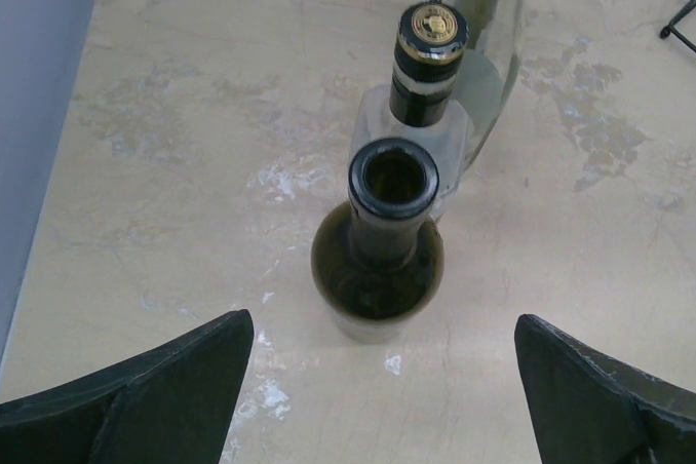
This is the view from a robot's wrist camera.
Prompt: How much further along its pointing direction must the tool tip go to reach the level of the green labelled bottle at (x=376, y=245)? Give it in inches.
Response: about 1.4 inches

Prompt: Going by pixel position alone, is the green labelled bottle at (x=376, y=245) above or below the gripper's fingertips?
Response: above

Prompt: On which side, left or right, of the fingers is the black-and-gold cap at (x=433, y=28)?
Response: right

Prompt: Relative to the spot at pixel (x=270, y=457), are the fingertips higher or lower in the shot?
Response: higher

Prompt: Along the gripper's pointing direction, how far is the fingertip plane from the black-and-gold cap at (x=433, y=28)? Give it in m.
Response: about 0.100 meters

